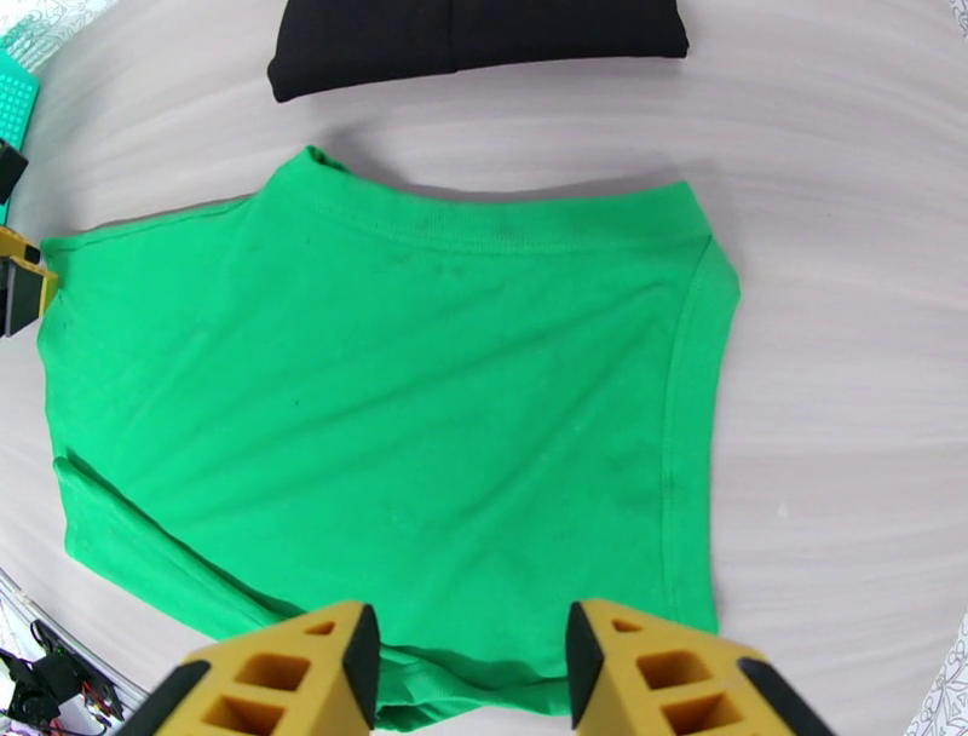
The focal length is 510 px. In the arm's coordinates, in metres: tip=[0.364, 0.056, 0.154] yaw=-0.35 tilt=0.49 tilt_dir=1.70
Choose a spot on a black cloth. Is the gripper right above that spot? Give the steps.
Black cloth: pixel (334, 44)
Spot straight below the gripper: (558, 468)
Error right in the image ≈ -0.100 m
Error up in the image ≈ 0.209 m
Image right, in the arm's axes = (cos(yaw), sin(yaw)) = (cos(-0.35), sin(-0.35)) = (0.939, -0.343)
Image up, in the arm's axes = (-sin(yaw), cos(yaw)) = (0.343, 0.939)
Move = error right × image right + error up × image up = -0.100 × (0.939, -0.343) + 0.209 × (0.343, 0.939) = (-0.022, 0.231) m
New position = tip + move = (0.364, 0.056) + (-0.022, 0.231) = (0.342, 0.287) m
Length of the move = √((-0.022)² + 0.231²) = 0.232 m
Lined up (within 0.02 m)? 0.232 ≥ 0.02, so no
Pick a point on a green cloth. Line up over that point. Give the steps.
Green cloth: pixel (330, 386)
Spot straight below the gripper: (558, 468)
Error right in the image ≈ -0.112 m
Error up in the image ≈ 0.036 m
Image right, in the arm's axes = (cos(yaw), sin(yaw)) = (cos(-0.35), sin(-0.35)) = (0.939, -0.343)
Image up, in the arm's axes = (-sin(yaw), cos(yaw)) = (0.343, 0.939)
Move = error right × image right + error up × image up = -0.112 × (0.939, -0.343) + 0.036 × (0.343, 0.939) = (-0.093, 0.072) m
New position = tip + move = (0.364, 0.056) + (-0.093, 0.072) = (0.271, 0.128) m
Length of the move = √((-0.093)² + 0.072²) = 0.118 m
Already lined up (within 0.02 m)? 0.118 ≥ 0.02, so no
